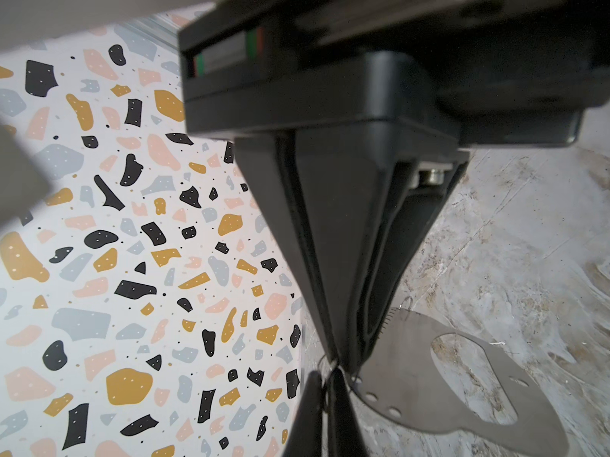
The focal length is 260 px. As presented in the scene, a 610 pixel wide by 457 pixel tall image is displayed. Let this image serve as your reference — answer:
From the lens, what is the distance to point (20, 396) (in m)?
0.373

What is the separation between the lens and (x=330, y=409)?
0.071 meters

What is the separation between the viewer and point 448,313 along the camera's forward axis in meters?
0.339

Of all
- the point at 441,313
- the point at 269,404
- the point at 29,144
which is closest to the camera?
the point at 441,313

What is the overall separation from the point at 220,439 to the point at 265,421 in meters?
0.098

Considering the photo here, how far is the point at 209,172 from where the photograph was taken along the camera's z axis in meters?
0.585

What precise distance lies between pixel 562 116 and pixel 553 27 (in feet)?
0.094

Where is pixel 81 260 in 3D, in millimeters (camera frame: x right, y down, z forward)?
(-364, 50, 442)

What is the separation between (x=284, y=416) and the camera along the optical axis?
1.887ft

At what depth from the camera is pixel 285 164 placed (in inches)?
2.44

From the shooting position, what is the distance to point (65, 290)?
1.389ft

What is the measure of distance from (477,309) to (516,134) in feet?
1.061

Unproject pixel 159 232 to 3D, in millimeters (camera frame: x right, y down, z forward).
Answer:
(-278, 9, 511)

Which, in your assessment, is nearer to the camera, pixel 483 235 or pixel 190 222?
pixel 483 235

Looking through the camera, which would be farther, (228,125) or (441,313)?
(441,313)

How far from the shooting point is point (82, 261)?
17.40 inches

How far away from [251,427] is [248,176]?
24.39 inches

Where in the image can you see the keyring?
(408,380)
